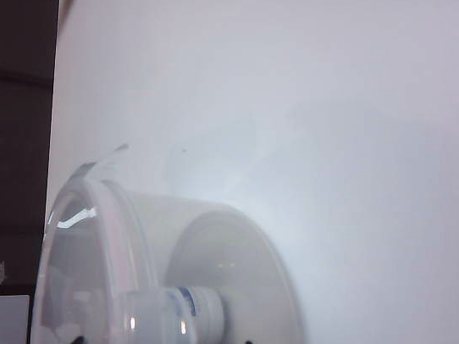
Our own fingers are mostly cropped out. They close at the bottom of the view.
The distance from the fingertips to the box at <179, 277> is 16.5 cm.
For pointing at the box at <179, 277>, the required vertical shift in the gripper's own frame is down.
